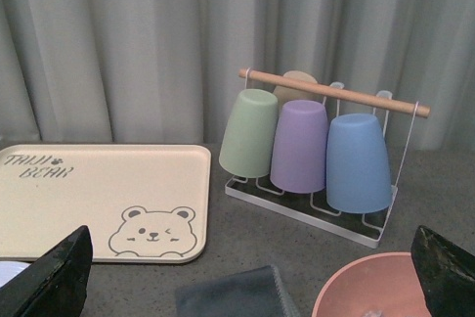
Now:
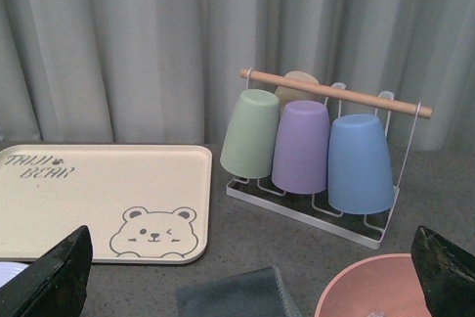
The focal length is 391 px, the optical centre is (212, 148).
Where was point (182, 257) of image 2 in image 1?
[181, 257]
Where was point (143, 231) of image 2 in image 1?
[142, 230]
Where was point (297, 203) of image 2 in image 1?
[296, 202]
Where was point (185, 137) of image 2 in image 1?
[184, 137]
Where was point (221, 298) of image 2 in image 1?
[220, 297]
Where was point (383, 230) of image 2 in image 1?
[381, 229]
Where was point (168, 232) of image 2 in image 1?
[167, 231]
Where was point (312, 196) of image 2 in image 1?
[310, 195]
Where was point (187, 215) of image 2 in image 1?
[185, 215]
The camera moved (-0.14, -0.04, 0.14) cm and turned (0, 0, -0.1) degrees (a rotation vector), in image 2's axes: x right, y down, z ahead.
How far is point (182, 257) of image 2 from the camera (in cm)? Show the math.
Match in image 1: (181, 257)
Lens distortion: small
With the camera's turn undone = (181, 257) rotated by (0, 0, 0.1) degrees = (181, 257)
Parallax in x = 181 - 182 = -1 px, too small to triangulate
Depth ~ 48.6 cm
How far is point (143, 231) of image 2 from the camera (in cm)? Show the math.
Match in image 1: (142, 230)
Lens distortion: small
With the camera's turn undone = (142, 230) rotated by (0, 0, 0.1) degrees = (142, 230)
Parallax in x = 142 - 143 = -1 px, too small to triangulate
Depth ~ 52.9 cm
